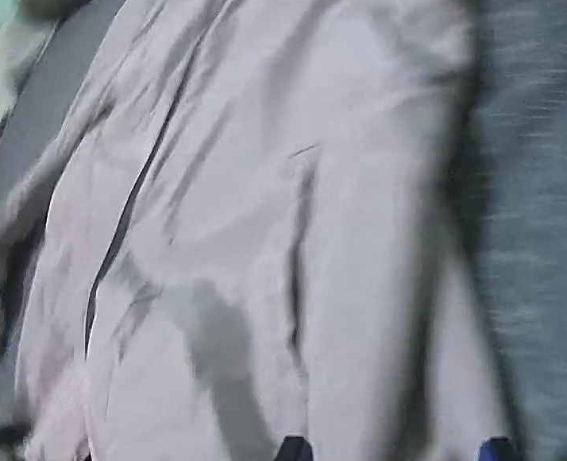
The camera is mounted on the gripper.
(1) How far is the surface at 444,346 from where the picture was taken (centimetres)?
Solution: 16.1 centimetres.
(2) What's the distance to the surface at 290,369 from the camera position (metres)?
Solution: 0.194 metres.
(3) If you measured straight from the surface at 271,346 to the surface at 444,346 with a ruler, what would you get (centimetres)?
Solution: 7.6 centimetres.
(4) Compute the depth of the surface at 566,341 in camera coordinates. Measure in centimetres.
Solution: 14.0 centimetres.
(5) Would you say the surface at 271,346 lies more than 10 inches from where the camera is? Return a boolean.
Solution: False
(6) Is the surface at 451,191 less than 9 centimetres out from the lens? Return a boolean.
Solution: False
